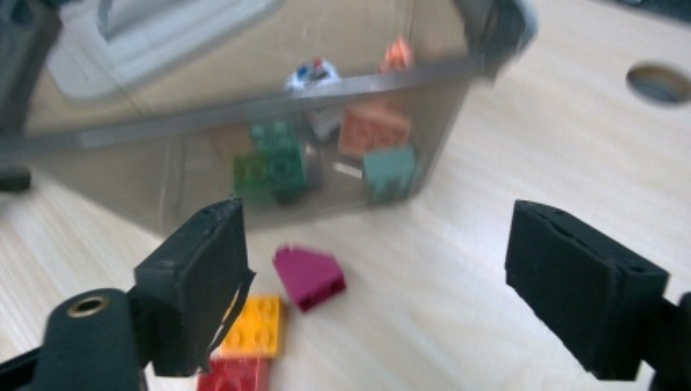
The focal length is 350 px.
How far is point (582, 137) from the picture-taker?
0.861 feet

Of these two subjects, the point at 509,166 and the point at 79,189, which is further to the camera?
the point at 509,166

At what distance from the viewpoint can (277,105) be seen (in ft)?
0.409

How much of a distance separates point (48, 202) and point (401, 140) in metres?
0.276

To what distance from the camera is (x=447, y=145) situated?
0.268 m

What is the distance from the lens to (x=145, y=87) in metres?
0.327

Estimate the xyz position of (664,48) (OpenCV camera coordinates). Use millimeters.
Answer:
(277, -129, 304)

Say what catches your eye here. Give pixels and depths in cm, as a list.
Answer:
- bin [245,139]: 14.6 cm

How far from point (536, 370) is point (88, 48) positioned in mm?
461

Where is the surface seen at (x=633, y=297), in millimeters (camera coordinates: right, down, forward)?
(51, 18, 62)

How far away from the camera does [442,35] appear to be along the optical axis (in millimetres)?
197

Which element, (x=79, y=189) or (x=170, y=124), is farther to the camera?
(x=79, y=189)

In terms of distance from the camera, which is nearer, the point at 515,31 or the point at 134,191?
the point at 515,31

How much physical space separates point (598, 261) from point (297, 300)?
14.7cm

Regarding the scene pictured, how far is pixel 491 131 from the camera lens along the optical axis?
0.272m

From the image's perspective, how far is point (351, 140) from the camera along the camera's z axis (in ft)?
0.542

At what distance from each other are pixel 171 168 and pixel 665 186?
305 millimetres

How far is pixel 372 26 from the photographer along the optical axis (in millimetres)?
347
